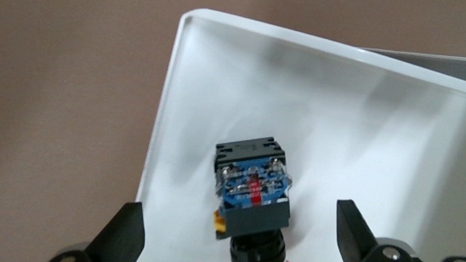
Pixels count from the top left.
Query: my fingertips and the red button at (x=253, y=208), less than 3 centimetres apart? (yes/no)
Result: Yes.
